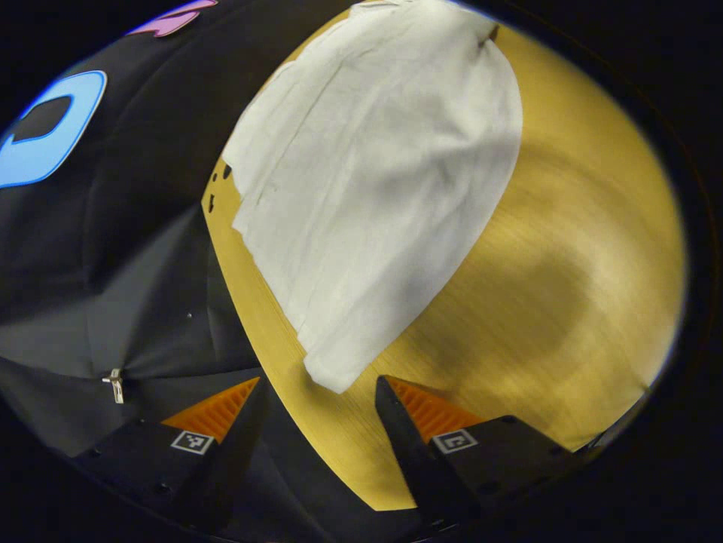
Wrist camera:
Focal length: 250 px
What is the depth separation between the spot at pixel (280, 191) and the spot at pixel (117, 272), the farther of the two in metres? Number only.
0.114
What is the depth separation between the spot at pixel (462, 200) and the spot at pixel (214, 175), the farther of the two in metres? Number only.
0.341
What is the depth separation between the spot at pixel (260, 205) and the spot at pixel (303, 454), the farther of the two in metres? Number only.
0.190
